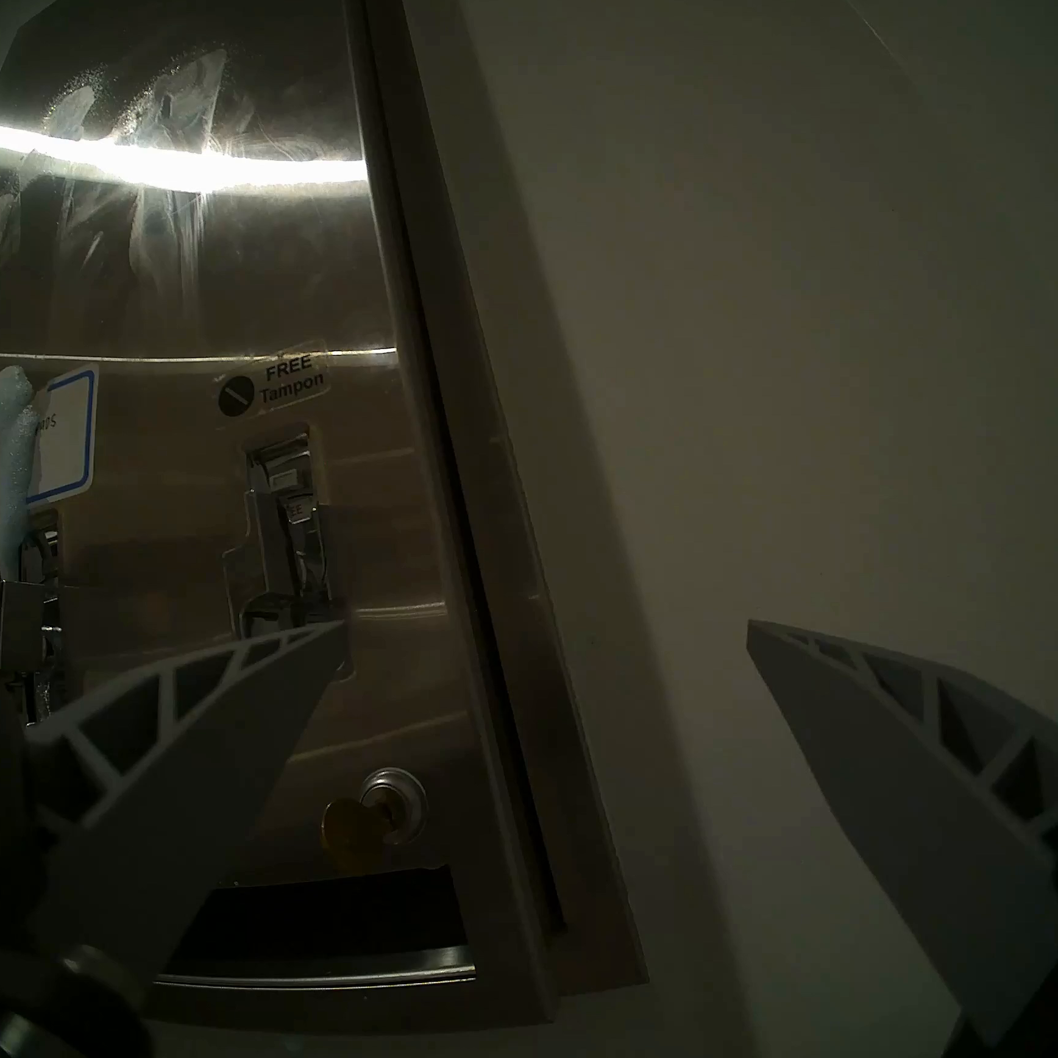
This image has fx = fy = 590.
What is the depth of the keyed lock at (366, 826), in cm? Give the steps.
Actual size ≈ 3.2 cm
Endpoints: (327, 854), (421, 788)
Size in pixels = √((421 − 327)² + (854 − 788)²) = 115 px
Depth = focal length × actual size ÷ size in pixels = 590 × 3.2 ÷ 115 = 16.4 cm
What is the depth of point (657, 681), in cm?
22.2
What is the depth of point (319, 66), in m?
0.260
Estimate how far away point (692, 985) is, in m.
0.190
